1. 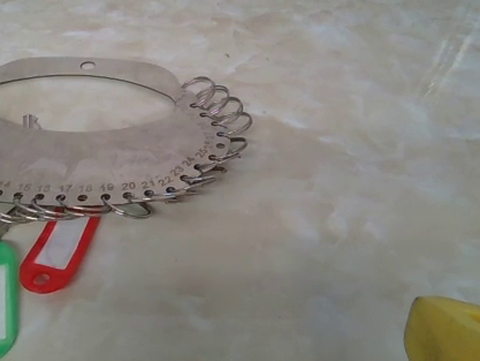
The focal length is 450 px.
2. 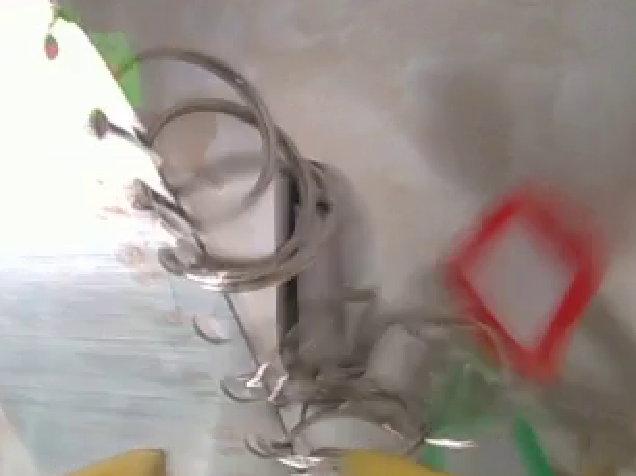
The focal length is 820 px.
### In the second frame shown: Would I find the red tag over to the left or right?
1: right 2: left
1

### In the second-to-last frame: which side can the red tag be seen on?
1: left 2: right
1

